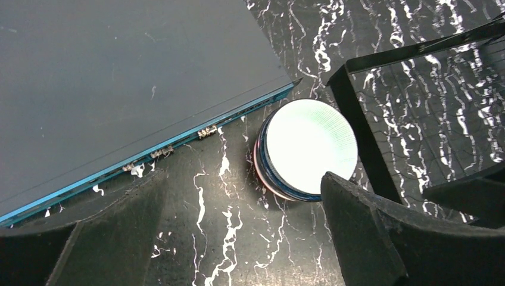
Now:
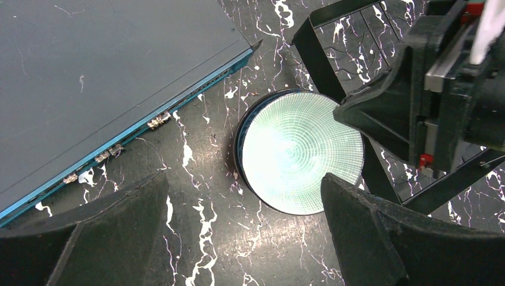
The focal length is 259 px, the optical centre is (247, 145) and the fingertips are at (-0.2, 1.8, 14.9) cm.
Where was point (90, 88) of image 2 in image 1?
[159, 97]
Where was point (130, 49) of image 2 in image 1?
[195, 71]
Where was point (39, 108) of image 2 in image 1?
[116, 107]
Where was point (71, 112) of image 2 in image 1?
[140, 114]
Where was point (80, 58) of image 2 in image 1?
[156, 73]
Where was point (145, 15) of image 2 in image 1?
[211, 47]
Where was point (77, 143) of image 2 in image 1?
[139, 139]
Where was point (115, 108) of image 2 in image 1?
[175, 115]
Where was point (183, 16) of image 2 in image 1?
[240, 51]
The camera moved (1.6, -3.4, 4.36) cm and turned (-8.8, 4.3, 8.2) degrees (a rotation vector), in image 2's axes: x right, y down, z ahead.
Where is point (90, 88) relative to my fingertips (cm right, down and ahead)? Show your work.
Same point in image 1: (159, 97)
Lens distortion: small
With the camera's turn undone = (159, 97) rotated by (8.8, -4.3, -8.2) degrees = (123, 68)
Shift in x = 123 - 90 = 33 px
Pixels from centre = 123 - 247 = -124 px
Depth = (focal length × move right - pixels from centre × move ahead) / shift = (259 × 1.6 - (-124) × 4.36) / 33 = (414.4 - (-540.64)) / 33 = 955.04 / 33 = 28.9 cm
Right of the camera ≈ -17.8 cm
Down from the camera ≈ -6.5 cm
Offset = (right, down, depth) - fingertips = (-17.8, -6.5, 28.9) - (-0.2, 1.8, 14.9) = (-17.6, -8.3, 14.0) cm
If I closed now, would that point be between the fingertips? no
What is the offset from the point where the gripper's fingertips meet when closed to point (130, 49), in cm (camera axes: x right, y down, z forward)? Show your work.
Same point in image 1: (195, 71)
Lens distortion: small
With the camera's turn undone = (195, 71) rotated by (8.8, -4.3, -8.2) degrees = (157, 34)
Shift in x = 157 - 130 = 27 px
Pixels from centre = 157 - 247 = -90 px
Depth = (focal length × move right - pixels from centre × move ahead) / shift = (259 × 1.6 - (-90) × 4.36) / 27 = (414.4 - (-392.4)) / 27 = 806.8 / 27 = 29.9 cm
Right of the camera ≈ -13.8 cm
Down from the camera ≈ -11.3 cm
Offset = (right, down, depth) - fingertips = (-13.8, -11.3, 29.9) - (-0.2, 1.8, 14.9) = (-13.6, -13.1, 15.0) cm
If I closed now, would that point be between the fingertips? no
